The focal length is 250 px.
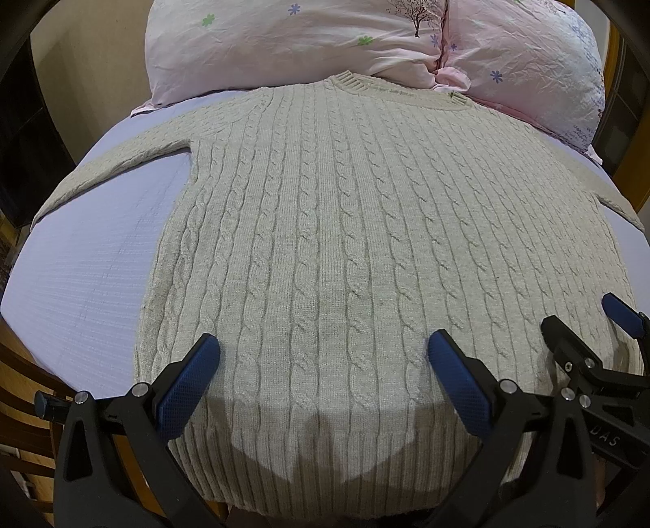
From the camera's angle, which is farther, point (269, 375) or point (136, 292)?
point (136, 292)

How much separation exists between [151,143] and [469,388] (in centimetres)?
36.1

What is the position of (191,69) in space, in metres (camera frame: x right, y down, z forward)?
(-0.212, -0.312, 0.266)

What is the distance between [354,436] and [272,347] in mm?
53

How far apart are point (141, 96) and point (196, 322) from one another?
2.328 feet

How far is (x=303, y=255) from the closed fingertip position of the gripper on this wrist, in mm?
41

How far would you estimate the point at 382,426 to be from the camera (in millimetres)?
87

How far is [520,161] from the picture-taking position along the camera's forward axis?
20.3cm

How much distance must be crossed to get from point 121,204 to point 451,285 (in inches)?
10.69

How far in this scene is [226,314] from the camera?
11.4cm

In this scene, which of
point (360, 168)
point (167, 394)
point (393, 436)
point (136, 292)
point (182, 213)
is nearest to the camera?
point (167, 394)

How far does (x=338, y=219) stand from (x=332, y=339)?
72 mm

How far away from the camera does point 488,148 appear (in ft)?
0.689

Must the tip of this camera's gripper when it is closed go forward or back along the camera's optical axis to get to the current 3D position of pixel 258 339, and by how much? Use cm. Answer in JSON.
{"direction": "back", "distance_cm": 2.2}

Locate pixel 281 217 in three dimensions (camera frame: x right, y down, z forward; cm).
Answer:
(-2.5, -2.8, 14.8)

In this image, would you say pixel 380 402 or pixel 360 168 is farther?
pixel 360 168

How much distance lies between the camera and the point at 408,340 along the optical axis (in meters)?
0.107

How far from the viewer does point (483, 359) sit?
0.322ft

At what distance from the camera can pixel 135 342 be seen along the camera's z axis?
100 millimetres

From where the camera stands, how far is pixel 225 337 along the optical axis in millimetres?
108

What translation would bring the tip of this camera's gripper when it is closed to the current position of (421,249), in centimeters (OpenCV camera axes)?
(5.6, -4.3, 0.4)

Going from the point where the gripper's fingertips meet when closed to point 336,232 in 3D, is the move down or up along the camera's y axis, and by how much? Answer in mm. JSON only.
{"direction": "up", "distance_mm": 52}

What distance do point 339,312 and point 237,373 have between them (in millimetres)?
56

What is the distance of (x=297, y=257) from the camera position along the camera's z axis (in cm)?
13.3

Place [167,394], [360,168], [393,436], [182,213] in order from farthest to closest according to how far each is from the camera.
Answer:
[360,168]
[182,213]
[393,436]
[167,394]

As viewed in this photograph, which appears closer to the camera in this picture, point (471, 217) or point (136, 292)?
point (136, 292)

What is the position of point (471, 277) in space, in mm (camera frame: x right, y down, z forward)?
(83, 8, 124)
